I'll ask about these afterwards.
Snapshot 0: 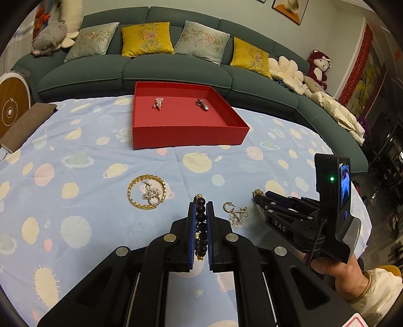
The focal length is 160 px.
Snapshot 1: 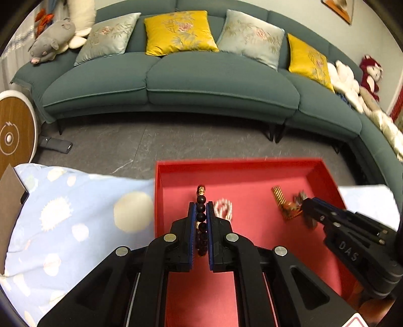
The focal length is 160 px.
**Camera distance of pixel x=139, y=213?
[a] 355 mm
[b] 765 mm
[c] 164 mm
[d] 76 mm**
c

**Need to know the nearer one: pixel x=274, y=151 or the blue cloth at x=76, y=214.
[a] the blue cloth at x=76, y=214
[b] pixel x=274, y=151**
a

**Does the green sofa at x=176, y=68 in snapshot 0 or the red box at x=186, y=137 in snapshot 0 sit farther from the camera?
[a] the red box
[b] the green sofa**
b

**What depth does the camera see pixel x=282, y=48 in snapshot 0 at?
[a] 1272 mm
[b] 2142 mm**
a

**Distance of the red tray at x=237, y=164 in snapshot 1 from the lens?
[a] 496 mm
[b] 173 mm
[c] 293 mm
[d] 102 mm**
b

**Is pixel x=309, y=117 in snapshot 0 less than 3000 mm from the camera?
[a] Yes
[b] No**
a

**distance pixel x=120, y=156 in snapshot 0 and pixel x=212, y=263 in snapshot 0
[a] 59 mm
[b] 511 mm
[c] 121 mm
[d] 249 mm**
d

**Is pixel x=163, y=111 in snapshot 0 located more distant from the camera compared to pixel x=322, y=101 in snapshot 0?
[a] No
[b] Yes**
a

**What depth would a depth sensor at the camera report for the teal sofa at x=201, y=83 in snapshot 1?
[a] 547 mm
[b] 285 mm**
a

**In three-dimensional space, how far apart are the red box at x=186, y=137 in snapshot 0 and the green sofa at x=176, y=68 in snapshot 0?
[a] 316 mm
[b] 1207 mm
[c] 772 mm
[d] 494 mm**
c

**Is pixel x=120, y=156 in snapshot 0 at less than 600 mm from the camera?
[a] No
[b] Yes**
b

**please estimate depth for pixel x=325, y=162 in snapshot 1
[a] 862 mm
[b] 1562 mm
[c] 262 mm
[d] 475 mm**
a

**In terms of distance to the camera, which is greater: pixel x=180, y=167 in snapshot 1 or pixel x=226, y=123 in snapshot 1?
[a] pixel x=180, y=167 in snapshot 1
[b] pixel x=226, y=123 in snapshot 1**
b

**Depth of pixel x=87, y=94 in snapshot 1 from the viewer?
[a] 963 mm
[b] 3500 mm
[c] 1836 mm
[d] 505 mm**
d

